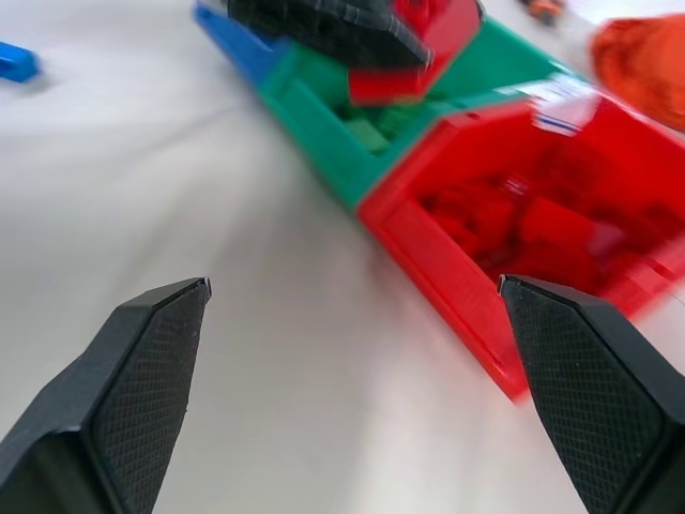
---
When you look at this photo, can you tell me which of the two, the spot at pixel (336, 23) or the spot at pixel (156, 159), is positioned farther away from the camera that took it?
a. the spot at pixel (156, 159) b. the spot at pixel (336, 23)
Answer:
a.
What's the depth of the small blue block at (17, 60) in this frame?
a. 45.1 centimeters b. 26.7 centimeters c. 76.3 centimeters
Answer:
b.
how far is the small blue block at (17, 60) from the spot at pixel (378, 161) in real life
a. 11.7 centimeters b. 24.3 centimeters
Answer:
b.
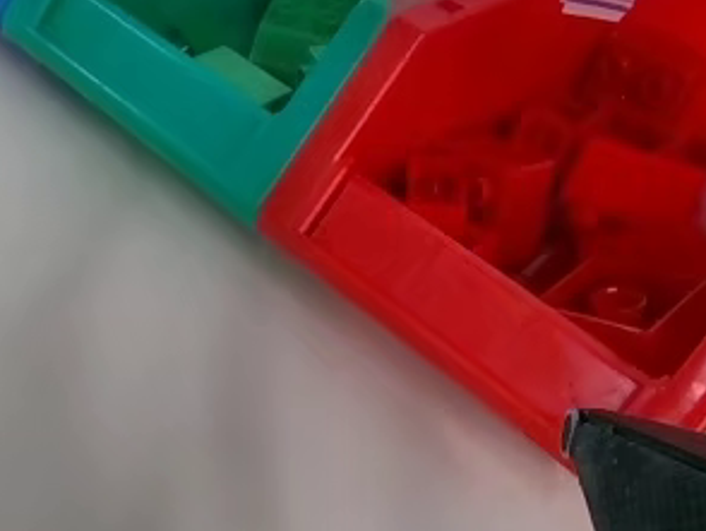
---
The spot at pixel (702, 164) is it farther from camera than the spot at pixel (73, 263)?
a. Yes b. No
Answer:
a.
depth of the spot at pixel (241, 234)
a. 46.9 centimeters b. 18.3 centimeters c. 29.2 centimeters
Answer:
c.
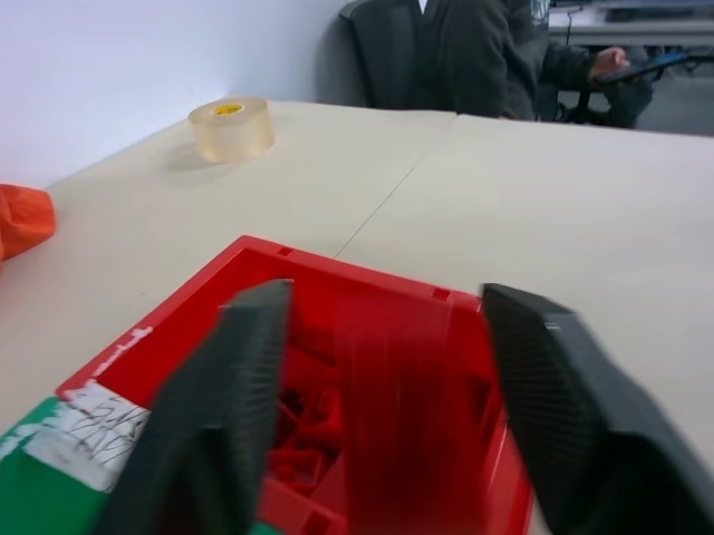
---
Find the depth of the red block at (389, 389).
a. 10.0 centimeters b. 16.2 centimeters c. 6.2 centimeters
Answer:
a.
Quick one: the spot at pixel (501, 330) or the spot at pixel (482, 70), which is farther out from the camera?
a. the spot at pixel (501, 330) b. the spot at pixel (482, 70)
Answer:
b.
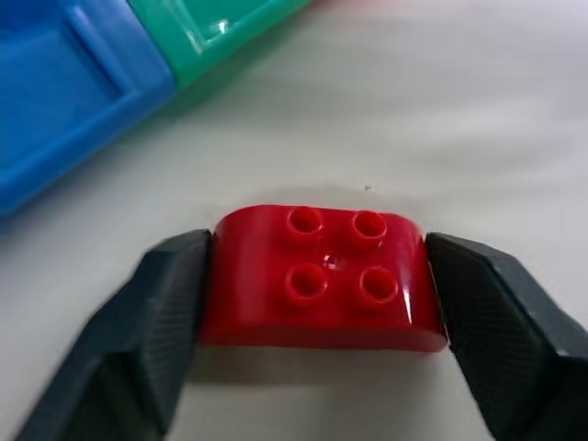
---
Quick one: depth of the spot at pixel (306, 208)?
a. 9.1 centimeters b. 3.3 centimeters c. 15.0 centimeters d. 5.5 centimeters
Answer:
a.
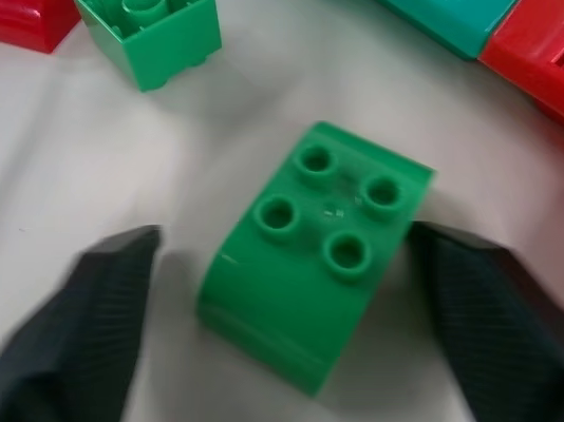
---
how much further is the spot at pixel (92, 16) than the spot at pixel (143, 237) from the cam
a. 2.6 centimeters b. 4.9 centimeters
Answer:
a.
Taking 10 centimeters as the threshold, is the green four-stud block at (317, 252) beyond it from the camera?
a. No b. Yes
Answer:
a.
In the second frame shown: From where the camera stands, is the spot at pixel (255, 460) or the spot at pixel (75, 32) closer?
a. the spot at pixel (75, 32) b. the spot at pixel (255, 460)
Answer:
b.
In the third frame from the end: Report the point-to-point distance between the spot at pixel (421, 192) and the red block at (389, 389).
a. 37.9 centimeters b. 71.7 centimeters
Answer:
a.
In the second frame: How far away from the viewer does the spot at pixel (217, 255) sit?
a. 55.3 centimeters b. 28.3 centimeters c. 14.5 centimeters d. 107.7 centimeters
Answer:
b.
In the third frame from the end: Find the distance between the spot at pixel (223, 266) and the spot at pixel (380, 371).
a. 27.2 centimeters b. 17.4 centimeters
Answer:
b.
